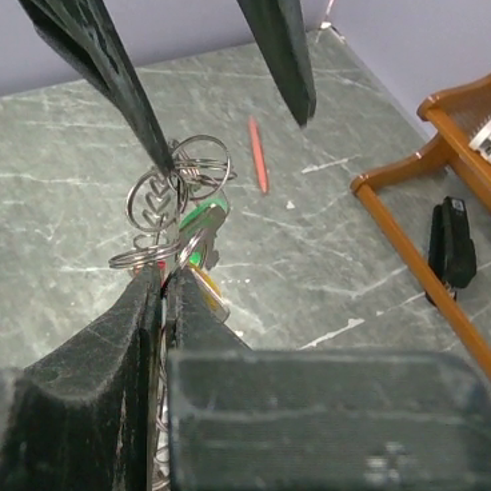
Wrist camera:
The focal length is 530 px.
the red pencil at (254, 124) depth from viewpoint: 79.9cm.
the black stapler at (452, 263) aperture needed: 6.1cm.
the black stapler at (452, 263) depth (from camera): 62.6cm.
